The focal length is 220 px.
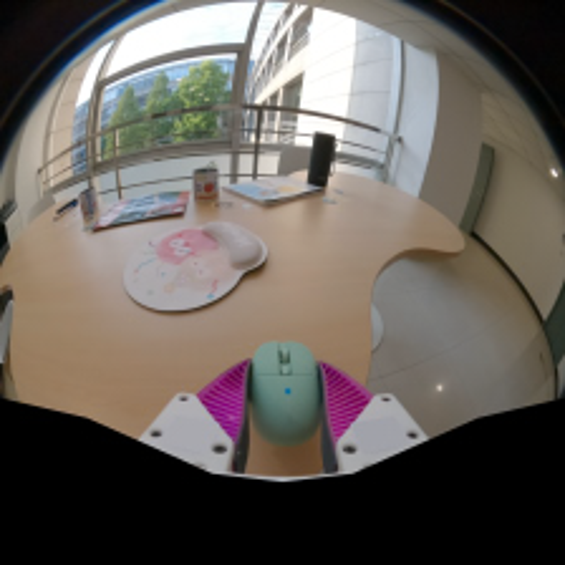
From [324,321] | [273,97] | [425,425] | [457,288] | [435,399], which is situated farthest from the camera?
[457,288]

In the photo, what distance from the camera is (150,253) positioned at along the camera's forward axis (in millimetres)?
340

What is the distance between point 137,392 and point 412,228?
751 mm

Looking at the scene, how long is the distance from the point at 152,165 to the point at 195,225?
1750 millimetres

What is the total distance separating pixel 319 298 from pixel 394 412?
230mm

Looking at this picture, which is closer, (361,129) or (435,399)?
(435,399)

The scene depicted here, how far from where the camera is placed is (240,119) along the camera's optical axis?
1460mm

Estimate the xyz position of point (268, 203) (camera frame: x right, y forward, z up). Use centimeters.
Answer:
(-3.7, 55.1, 20.5)

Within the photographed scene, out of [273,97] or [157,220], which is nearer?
[157,220]

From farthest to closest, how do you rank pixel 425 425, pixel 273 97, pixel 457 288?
pixel 457 288, pixel 273 97, pixel 425 425

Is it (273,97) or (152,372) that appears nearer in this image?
(152,372)

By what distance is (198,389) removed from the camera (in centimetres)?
18.8

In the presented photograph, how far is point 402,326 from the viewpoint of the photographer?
1.288m

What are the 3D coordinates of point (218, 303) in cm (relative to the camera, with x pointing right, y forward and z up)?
(-8.4, 27.9, -2.9)

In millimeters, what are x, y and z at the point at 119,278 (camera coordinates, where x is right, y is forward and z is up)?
(-268, 290, 5)

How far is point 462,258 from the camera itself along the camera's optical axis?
2308mm

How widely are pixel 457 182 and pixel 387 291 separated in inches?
58.70

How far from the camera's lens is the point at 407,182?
5.642 feet

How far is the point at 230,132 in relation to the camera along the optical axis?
5.041 ft

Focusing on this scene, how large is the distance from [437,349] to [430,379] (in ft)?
0.883

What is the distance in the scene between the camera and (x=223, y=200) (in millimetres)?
561

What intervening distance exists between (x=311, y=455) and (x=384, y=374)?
106.3 centimetres

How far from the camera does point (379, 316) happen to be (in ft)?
4.373
